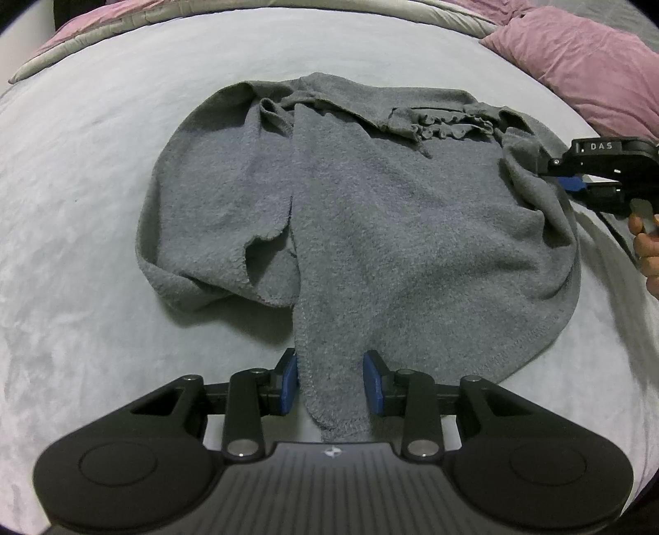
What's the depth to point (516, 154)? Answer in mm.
240 mm

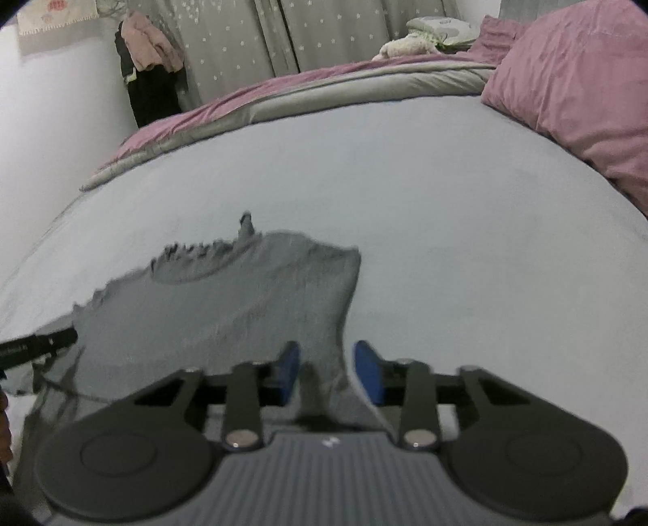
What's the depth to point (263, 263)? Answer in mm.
275 mm

